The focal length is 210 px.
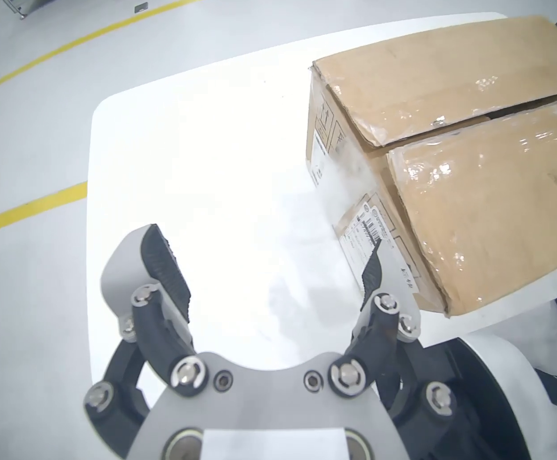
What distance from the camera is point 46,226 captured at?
1.013m

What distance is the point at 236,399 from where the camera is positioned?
0.175ft

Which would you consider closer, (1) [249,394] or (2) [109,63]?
(1) [249,394]

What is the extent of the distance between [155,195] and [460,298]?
0.409m

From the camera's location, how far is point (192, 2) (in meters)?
1.477

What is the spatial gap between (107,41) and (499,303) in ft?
8.064

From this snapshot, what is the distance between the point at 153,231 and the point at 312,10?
2.011 meters

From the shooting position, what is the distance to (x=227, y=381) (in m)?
0.059

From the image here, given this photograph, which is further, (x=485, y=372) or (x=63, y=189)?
(x=63, y=189)

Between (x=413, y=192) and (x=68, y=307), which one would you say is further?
(x=68, y=307)

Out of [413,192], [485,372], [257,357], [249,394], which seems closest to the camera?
[249,394]

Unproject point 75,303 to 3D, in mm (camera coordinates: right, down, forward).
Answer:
(-942, 343, 900)

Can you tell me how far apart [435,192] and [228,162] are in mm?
301

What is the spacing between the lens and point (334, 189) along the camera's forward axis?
0.258 meters

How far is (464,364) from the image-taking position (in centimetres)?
53.0

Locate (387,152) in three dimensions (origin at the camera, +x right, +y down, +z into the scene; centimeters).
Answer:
(8.6, -6.2, 16.9)

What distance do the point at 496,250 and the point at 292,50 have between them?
48.6cm

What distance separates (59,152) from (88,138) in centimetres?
20.4

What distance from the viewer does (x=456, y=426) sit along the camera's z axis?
48.6 centimetres

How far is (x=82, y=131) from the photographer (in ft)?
3.854

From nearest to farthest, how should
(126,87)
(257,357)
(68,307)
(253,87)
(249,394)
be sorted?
(249,394) → (257,357) → (253,87) → (68,307) → (126,87)

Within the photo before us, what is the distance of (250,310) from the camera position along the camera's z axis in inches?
11.66

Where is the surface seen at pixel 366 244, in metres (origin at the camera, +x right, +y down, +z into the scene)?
(0.091, 0.015, 0.222)
